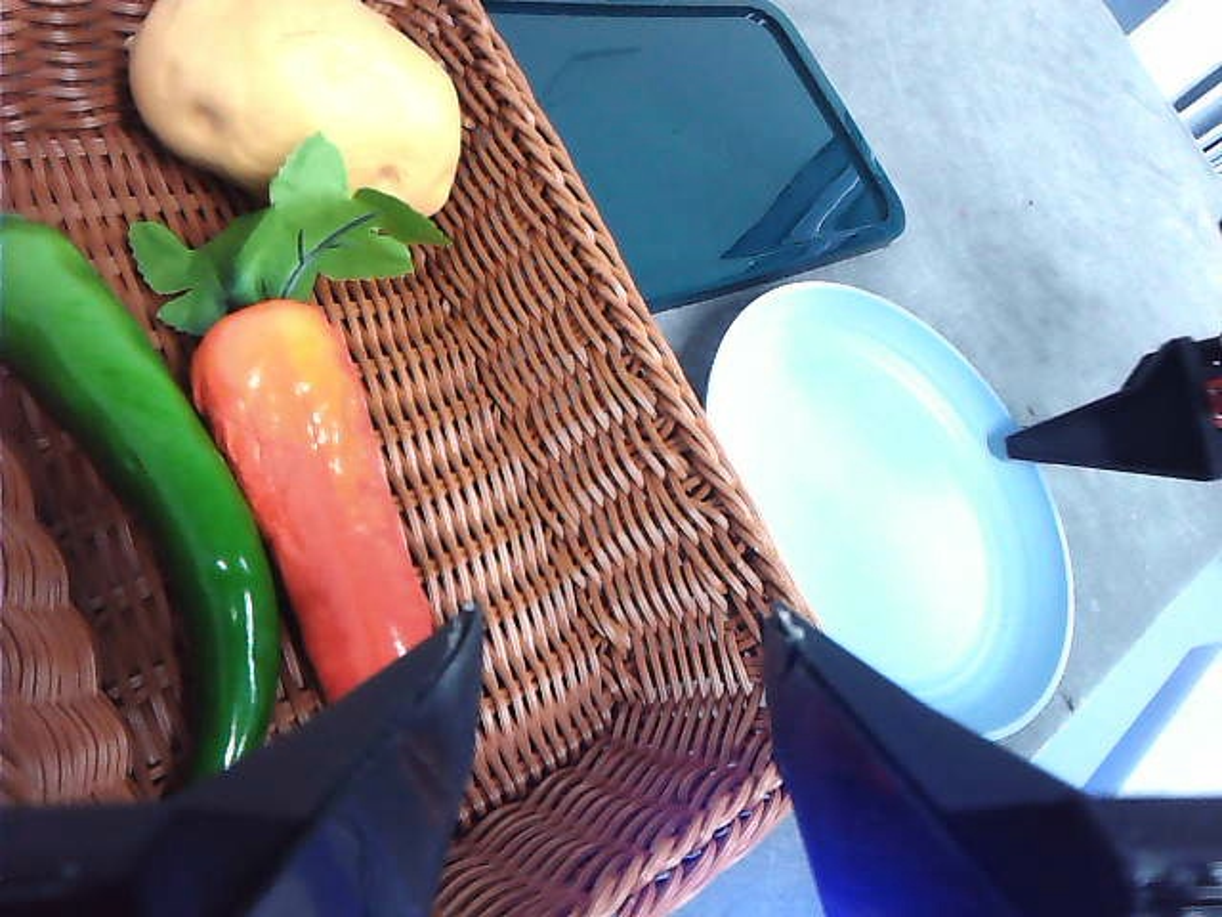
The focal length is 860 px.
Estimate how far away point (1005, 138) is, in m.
0.609
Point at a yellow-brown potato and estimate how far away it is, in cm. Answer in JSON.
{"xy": [235, 77], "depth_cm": 22.6}
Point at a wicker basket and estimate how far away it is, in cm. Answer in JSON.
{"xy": [566, 488], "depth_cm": 28.0}
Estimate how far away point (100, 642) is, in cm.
20.7
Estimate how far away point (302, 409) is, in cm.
21.7
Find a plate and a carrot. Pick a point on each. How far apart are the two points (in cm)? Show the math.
Plate: at (860, 428), depth ~ 39.9 cm
Carrot: at (277, 390), depth ~ 21.5 cm
Gap in the image plane ~ 19.4 cm
Depth gap = 39.9 - 21.5 = 18.4 cm
Distance = sqrt(gap in the image plane**2 + depth gap**2) = sqrt(19.4**2 + 18.4**2) = 26.7 cm
